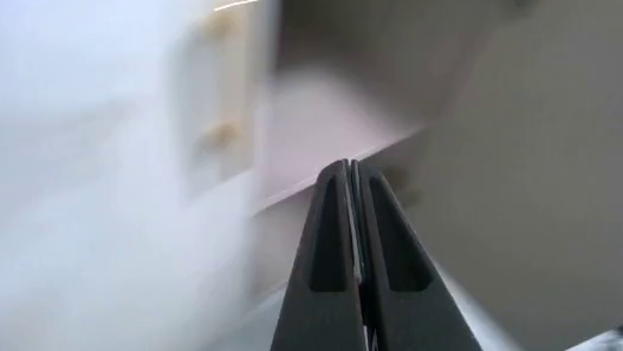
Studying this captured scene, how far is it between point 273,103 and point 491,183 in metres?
0.37

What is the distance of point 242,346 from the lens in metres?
0.71

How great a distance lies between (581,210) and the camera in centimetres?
53.1

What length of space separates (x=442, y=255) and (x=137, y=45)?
69.4cm

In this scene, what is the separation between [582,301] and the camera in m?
0.59

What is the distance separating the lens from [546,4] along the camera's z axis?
465 mm

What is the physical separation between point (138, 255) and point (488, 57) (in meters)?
0.51

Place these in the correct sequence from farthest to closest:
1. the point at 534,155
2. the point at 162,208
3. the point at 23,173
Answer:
the point at 534,155 → the point at 162,208 → the point at 23,173

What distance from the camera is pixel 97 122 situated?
24.4 cm

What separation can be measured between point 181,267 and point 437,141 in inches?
17.79

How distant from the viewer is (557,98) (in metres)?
0.50

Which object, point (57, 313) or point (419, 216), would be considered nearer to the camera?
point (57, 313)

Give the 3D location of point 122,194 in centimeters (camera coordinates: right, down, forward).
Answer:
(-14.4, 1.5, 29.8)

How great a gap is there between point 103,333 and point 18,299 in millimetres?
141

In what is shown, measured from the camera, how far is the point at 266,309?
768 millimetres

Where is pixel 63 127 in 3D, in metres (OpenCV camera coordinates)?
(-0.146, -0.028, 0.231)

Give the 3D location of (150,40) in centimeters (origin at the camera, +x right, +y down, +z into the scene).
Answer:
(-9.4, -7.9, 23.1)

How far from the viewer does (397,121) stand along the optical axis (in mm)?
640

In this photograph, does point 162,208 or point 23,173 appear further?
point 162,208

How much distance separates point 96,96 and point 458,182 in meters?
0.57

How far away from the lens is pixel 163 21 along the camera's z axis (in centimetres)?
22.9

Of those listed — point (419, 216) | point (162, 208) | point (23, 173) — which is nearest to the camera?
point (23, 173)

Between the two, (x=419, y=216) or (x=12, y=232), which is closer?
(x=12, y=232)
